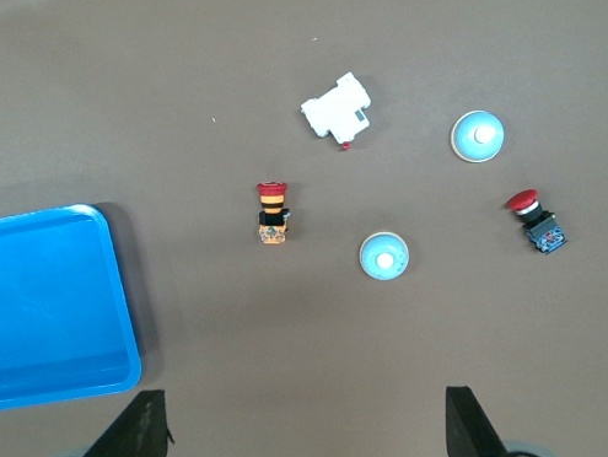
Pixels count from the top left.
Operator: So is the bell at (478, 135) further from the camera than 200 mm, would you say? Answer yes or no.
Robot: yes
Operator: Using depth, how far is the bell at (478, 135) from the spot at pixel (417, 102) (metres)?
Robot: 0.090 m
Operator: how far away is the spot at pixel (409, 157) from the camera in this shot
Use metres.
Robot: 0.603 m
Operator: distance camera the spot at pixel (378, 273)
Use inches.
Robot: 23.4 in
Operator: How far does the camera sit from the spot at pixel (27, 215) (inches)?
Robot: 25.6 in
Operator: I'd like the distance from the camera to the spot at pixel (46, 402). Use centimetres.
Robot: 72.2 cm
